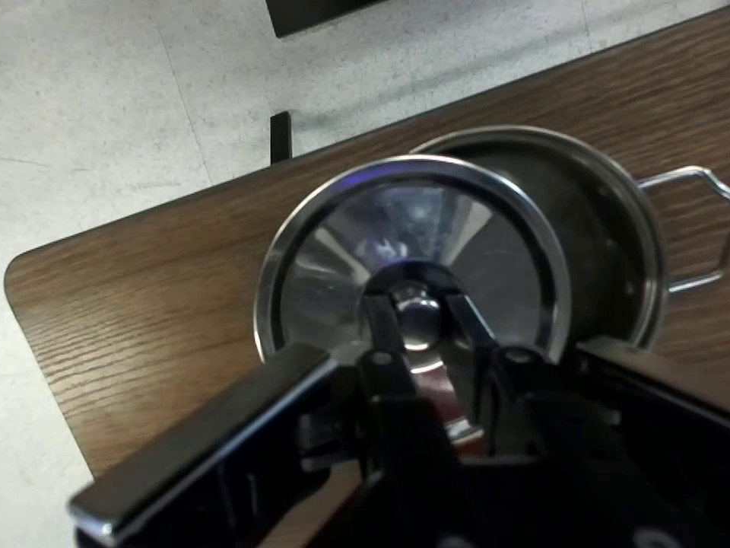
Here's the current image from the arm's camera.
- Point to a round knob. Answer in JSON.
- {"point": [418, 318]}
- Where along the depth axis is the surface at (360, 71), counting from the camera, in cm? Answer in JSON.
- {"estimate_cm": 83.5}
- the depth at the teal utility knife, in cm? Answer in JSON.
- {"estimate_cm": null}
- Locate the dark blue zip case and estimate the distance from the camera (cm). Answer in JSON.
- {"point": null, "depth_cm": null}
- Give the pixel coordinates of a shiny steel lid. Answer in JSON.
- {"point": [331, 258]}
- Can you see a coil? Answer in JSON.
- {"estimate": false}
